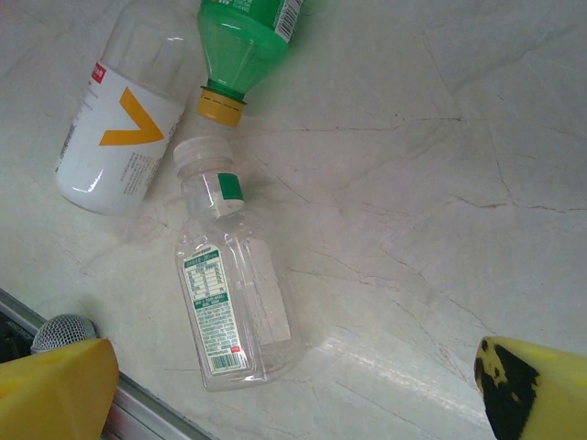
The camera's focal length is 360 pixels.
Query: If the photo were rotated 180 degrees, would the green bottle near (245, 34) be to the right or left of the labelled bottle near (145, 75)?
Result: Left.
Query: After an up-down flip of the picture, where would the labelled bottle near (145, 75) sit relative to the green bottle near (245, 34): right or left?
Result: Left.
